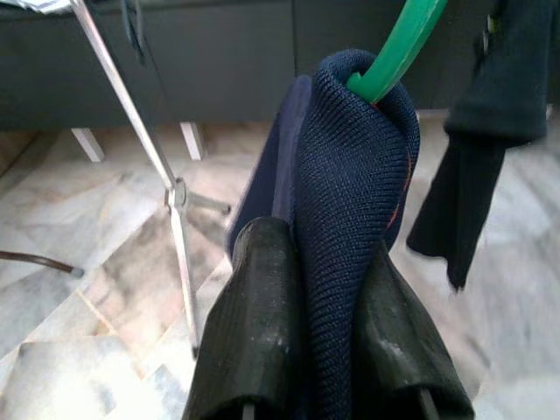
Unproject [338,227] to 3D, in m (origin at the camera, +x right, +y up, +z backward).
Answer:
(0.010, -0.003, -0.063)

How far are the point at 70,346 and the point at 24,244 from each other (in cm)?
40.9

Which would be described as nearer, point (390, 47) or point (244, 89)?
point (390, 47)

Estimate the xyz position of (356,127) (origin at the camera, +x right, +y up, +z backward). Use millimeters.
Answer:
(14, 15, -66)

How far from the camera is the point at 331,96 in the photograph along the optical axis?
6.7 cm

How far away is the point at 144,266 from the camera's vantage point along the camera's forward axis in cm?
95.5

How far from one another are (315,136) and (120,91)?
0.554 m

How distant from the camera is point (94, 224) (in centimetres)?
106.9

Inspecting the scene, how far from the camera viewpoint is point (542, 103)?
1.064 feet

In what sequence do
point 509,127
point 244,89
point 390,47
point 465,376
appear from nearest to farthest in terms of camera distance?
point 390,47 → point 509,127 → point 465,376 → point 244,89

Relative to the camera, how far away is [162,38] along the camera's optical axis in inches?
33.10

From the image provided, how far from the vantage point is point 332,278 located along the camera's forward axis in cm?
6.0

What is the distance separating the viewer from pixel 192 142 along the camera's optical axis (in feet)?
3.786

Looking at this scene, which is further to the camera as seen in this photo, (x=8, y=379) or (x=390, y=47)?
(x=8, y=379)

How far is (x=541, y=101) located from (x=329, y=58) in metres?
0.349

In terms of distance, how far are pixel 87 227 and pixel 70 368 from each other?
426 mm

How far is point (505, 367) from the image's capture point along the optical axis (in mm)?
714
